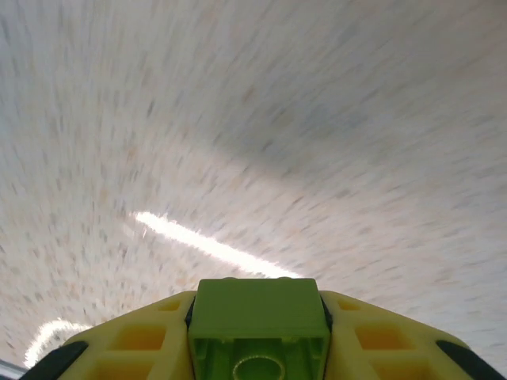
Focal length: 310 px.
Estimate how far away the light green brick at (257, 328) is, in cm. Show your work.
Physical span ≈ 3.3 cm
Endpoints: (188, 328), (329, 328)
Span in the image = 329 - 188 = 141 px
Distance from the camera = focal length · physical span / span in the image = 310 · 3.3 / 141 = 7.3 cm
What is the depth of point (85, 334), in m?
0.065
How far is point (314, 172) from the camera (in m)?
0.155
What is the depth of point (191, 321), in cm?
7.4
